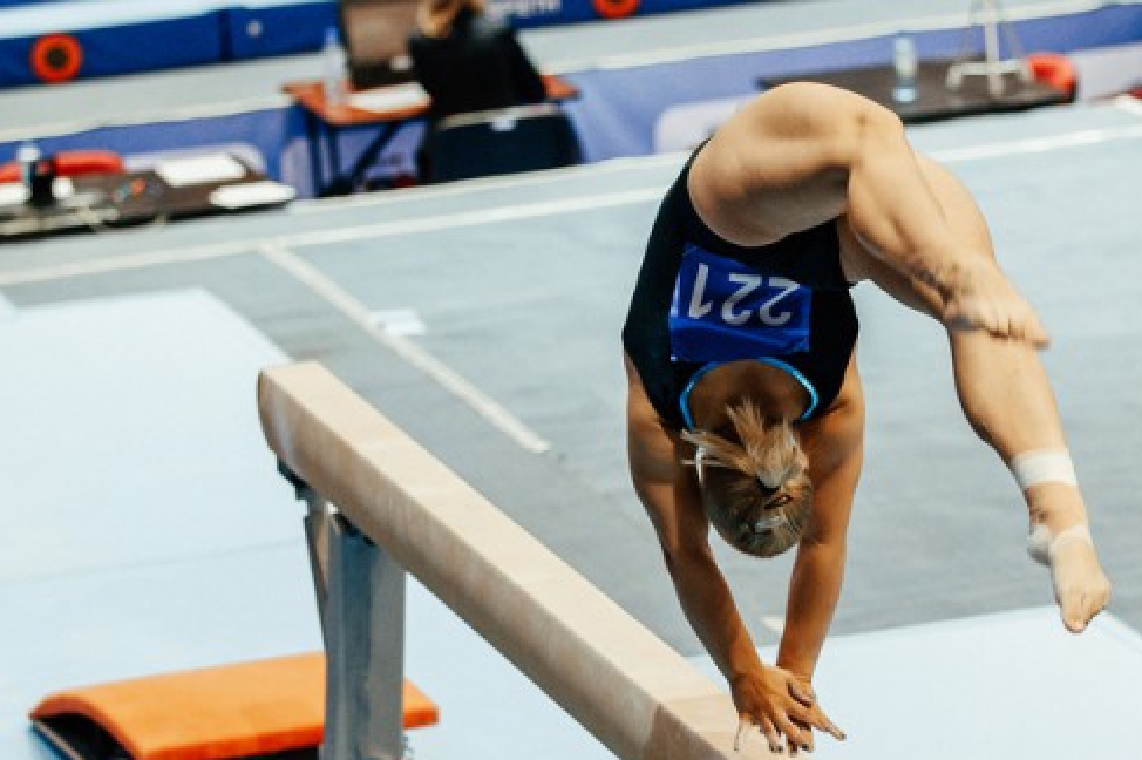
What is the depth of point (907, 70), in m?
21.000
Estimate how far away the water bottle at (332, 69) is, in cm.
2093.7
